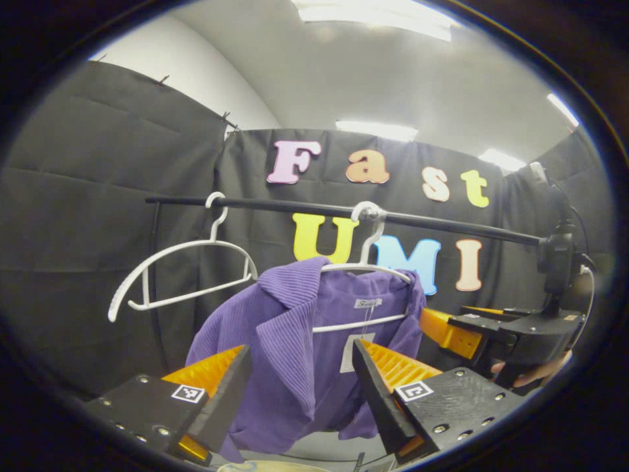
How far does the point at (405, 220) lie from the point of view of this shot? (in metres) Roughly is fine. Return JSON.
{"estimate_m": 0.30}
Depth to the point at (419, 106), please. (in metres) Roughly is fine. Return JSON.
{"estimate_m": 2.14}
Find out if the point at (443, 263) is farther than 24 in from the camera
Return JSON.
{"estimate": true}
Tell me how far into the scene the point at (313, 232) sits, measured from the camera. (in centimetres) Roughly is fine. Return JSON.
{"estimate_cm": 110}
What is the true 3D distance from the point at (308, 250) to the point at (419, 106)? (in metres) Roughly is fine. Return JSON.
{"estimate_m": 2.88}
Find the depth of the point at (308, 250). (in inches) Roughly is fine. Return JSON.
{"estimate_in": 43}
